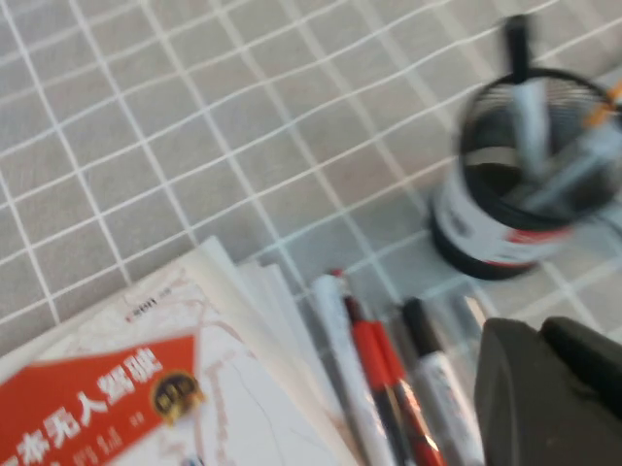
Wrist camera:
### What's the as-the-crow-flies distance from pixel (148,193) to the pen holder at pixel (515,194), in centimeters?
around 24.0 cm

### What's the as-the-crow-flies distance from pixel (42,265) to pixel (484,206), in centimeters?
around 28.0 cm

### What's the as-the-crow-flies distance from pixel (120,296) to pixel (327,43), in centimeters?
around 24.0 cm

### What's the as-the-crow-flies distance from pixel (413,204) to pixel (299,385), in centimeters?
around 14.3 cm

### Checking: how far is the pen holder at pixel (515,194) from my camera right now, in centimeters?
around 29.6 cm

### For this image, determine the depth of pixel (148,193). I need it in centimeters.
around 40.6 cm

